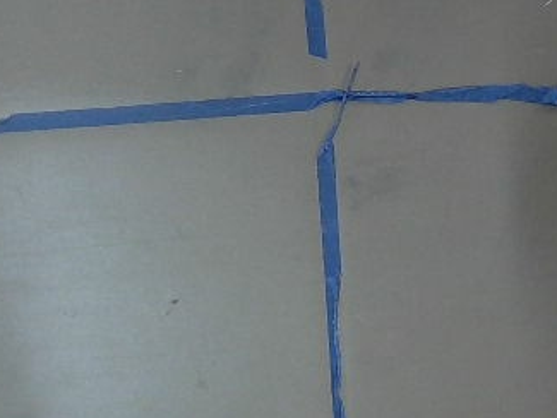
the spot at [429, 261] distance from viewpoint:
46.2 centimeters
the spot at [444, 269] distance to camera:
46.2 centimeters
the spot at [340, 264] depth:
46.5 centimeters
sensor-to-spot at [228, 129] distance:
45.6 centimeters
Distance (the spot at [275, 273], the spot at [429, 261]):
9.1 centimeters
